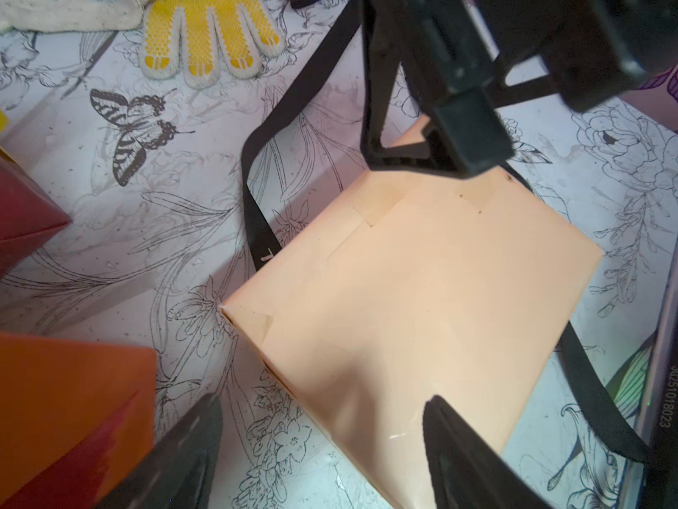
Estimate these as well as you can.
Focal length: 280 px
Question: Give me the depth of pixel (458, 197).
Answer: 161 millimeters.

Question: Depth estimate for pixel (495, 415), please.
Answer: 130 millimeters.

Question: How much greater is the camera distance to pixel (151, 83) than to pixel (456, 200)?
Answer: 68 millimeters.

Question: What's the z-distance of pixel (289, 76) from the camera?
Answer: 257 millimeters.

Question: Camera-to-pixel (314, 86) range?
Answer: 256 millimeters.

